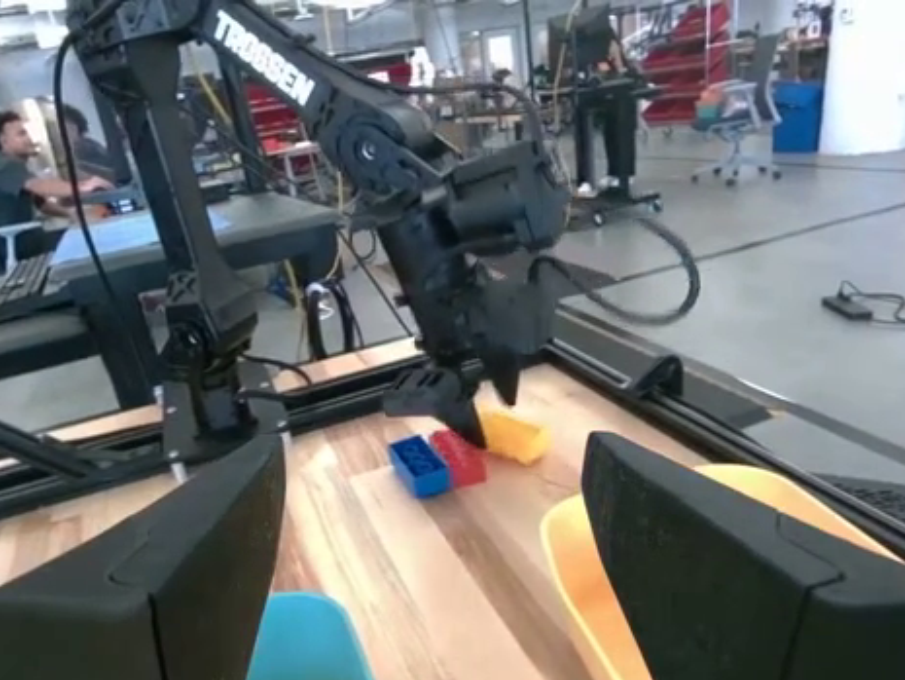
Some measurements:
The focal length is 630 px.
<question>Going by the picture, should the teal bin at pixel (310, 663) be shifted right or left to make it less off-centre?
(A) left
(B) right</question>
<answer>(B)</answer>
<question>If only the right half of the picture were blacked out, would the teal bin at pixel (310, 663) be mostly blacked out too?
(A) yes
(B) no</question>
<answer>(B)</answer>
